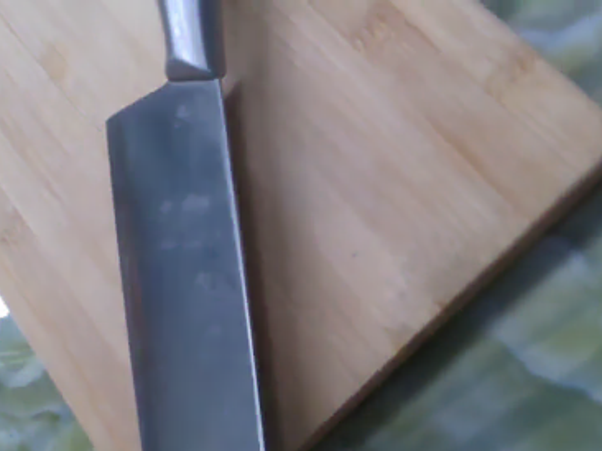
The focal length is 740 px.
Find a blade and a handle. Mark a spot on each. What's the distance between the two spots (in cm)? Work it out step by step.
Blade: at (168, 139), depth: about 25.4 cm
Handle: at (191, 38), depth: about 24.8 cm
Difference in the image plane: about 3.3 cm
Depth difference = 25.4 - 24.8 = 0.6 cm
Total distance = sqrt(difference in the image plane^2 + depth difference^2) = sqrt(3.3^2 + 0.6^2) = 3.4 cm
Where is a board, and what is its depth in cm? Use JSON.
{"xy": [421, 142], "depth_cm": 26.1}
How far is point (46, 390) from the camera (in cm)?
37.1
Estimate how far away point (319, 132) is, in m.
0.281
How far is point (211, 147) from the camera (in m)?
0.246
